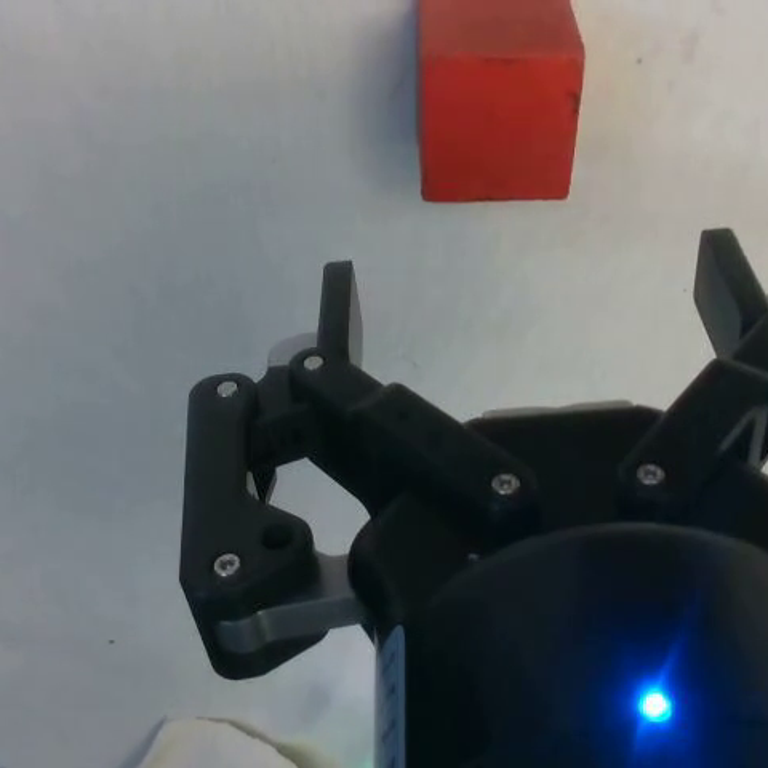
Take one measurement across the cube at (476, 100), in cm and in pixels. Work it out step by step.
Real span ~ 4.9 cm
Edge pixels: (418, 100), (580, 100)
Apparent span = 580 - 418 = 162 px
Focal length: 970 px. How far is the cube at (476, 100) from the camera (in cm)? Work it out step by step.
Depth = focal length * real span / apparent span = 970 * 4.9 / 162 = 29.3 cm
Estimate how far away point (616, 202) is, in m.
0.379
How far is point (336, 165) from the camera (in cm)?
36.6
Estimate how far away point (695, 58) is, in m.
0.341
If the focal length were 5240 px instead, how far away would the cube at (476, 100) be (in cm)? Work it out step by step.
Depth = focal length * real span / apparent span = 5240 * 4.9 / 162 = 158.5 cm
